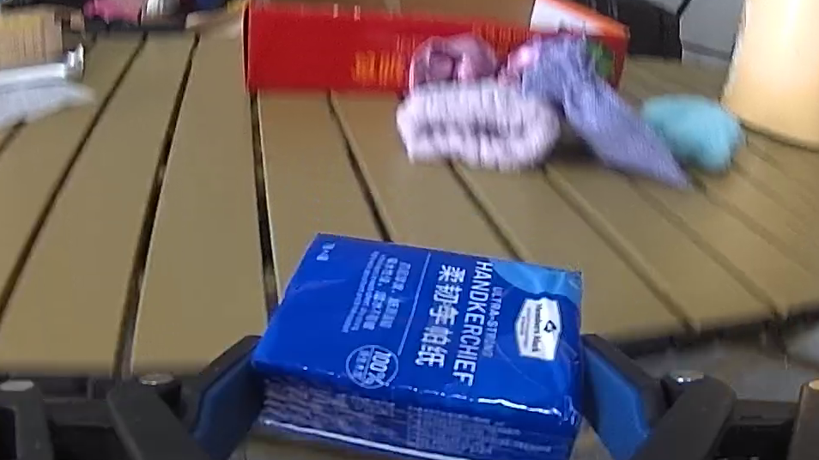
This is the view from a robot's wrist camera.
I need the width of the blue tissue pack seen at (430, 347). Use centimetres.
About 6.6cm.

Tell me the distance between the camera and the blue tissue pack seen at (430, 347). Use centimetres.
About 12.8cm.

